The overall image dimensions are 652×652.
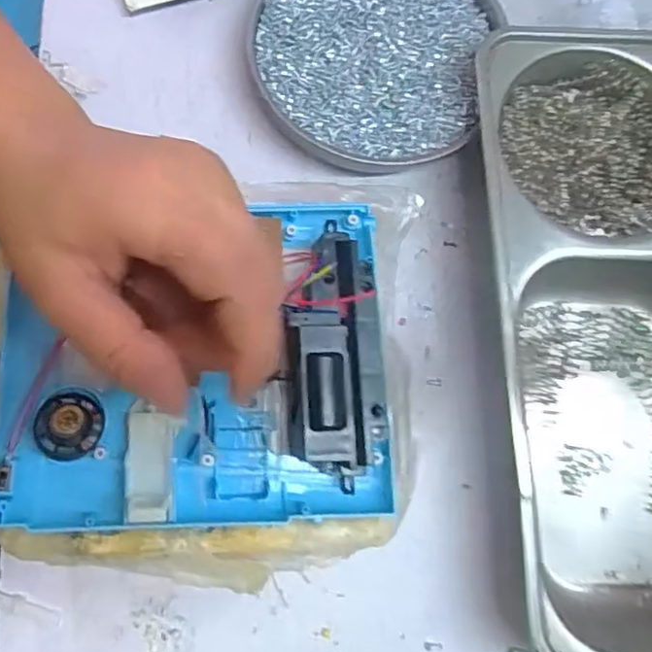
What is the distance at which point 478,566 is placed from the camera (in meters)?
0.319

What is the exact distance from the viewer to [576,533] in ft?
1.056

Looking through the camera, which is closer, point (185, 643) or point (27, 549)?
point (27, 549)

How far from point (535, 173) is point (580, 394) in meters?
0.109

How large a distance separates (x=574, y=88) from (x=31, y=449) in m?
0.316

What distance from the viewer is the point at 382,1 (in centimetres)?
32.8

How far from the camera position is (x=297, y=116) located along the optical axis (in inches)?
12.30

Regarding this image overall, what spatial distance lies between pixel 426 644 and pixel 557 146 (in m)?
0.241

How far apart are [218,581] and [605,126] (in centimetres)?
28.2

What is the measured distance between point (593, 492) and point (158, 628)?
8.10 inches

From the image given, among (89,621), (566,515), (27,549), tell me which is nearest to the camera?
(27,549)

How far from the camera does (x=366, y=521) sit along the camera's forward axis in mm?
275

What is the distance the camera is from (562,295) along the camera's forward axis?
32.5 centimetres

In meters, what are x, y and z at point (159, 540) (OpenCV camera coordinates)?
(-0.068, 0.082, 0.259)

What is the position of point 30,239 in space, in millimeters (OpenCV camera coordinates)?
(-95, -28, 187)

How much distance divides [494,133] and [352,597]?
229 mm

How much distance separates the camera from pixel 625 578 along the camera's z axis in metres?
0.322

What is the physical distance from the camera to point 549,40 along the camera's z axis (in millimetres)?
316

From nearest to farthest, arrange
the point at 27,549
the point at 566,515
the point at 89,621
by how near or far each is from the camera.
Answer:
the point at 27,549 < the point at 89,621 < the point at 566,515

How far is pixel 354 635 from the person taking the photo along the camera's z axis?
0.307 meters

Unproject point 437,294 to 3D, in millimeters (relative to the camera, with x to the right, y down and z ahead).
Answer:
(54, -19, 331)

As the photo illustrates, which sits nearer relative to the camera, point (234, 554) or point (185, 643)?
point (234, 554)

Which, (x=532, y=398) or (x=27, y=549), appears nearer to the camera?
(x=27, y=549)
